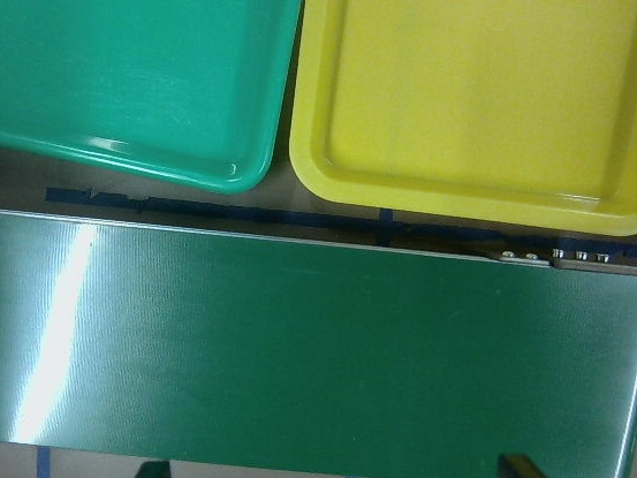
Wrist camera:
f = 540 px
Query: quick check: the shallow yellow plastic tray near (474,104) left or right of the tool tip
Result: Right.
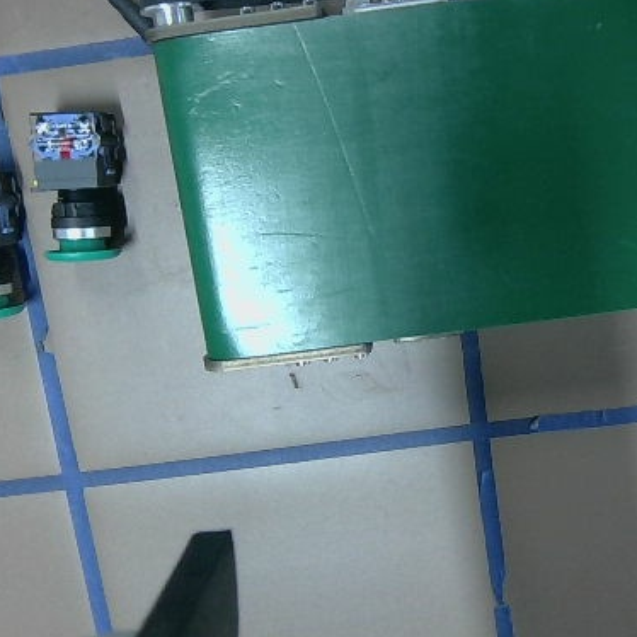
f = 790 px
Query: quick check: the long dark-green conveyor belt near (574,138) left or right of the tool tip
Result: Right.
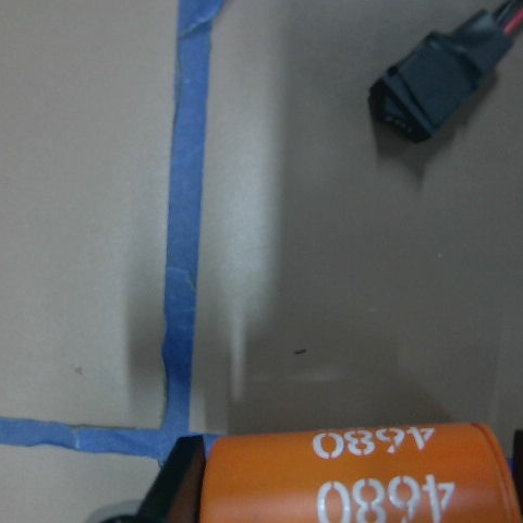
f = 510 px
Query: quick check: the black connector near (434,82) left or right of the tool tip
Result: Right.
